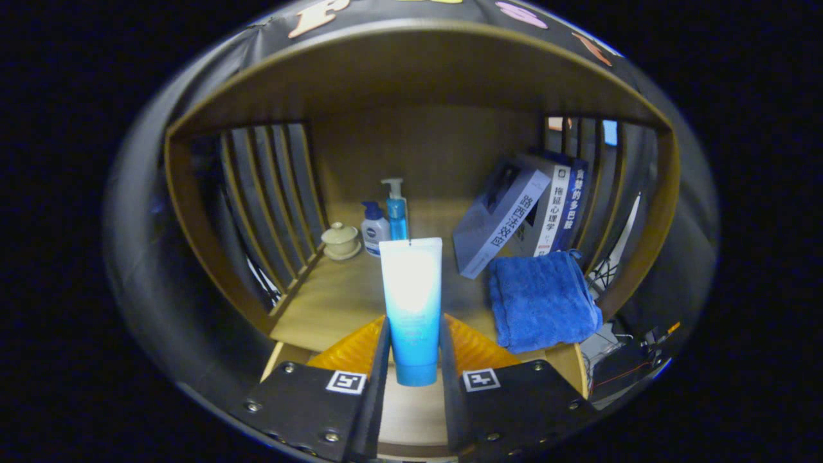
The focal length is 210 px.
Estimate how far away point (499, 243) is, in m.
0.34
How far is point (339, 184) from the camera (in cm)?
45.1
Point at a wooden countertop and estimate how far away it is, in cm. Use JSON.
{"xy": [334, 302], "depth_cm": 34.5}
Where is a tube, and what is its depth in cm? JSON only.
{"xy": [411, 309], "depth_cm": 12.7}
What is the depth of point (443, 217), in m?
0.50
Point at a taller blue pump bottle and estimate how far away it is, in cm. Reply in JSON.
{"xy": [397, 212], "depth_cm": 40.8}
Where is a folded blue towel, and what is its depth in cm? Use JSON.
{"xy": [542, 298], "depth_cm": 25.4}
